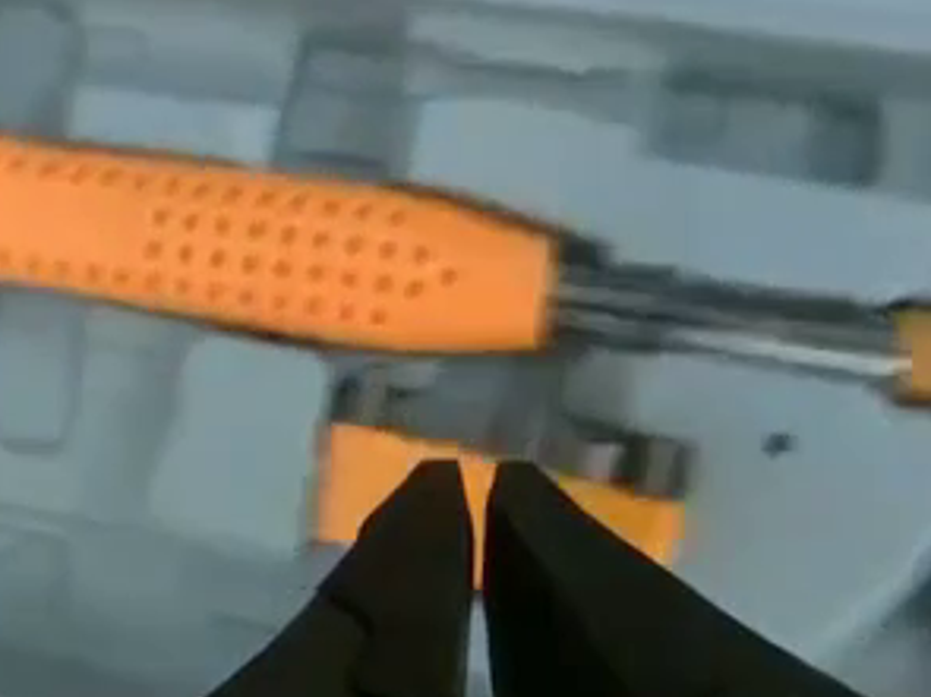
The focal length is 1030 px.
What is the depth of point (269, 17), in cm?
15.3
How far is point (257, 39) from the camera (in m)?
0.154
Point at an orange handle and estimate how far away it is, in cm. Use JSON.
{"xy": [291, 257], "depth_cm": 14.3}
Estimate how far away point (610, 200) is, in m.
0.143
